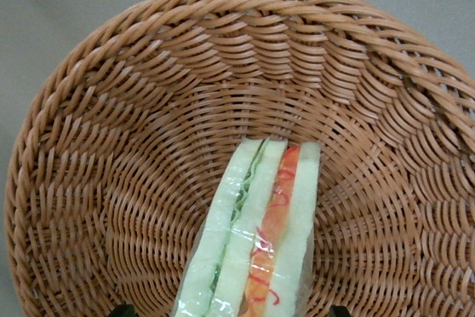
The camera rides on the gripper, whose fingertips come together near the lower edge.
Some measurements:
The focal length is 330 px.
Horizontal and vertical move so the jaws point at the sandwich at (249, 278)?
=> right 0.8cm, then up 2.5cm
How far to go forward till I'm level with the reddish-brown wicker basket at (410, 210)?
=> 4.2cm
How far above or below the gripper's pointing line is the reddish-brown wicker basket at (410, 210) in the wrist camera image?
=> up 4.3cm
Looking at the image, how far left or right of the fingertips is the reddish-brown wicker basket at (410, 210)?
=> right 10.4cm
